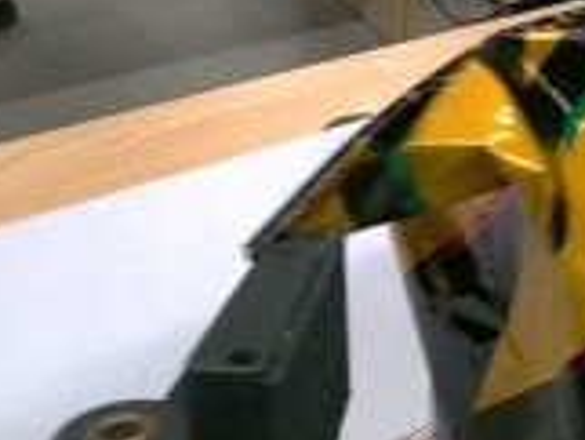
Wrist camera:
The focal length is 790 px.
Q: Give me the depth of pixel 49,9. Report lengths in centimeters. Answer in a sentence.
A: Pixel 49,9 sits 185.2 cm from the camera.
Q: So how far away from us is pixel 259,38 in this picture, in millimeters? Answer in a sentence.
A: From the lens, pixel 259,38 is about 1735 mm away.
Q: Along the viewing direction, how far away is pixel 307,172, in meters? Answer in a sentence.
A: The estimated depth of pixel 307,172 from the camera is 0.388 m.
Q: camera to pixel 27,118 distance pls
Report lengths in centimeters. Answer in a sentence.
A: Measured from the camera, pixel 27,118 is 153.3 cm away.
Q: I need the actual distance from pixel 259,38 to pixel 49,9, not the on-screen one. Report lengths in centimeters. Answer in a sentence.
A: The distance from pixel 259,38 to pixel 49,9 is 46.9 cm.
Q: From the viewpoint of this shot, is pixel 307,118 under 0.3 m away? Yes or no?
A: No.
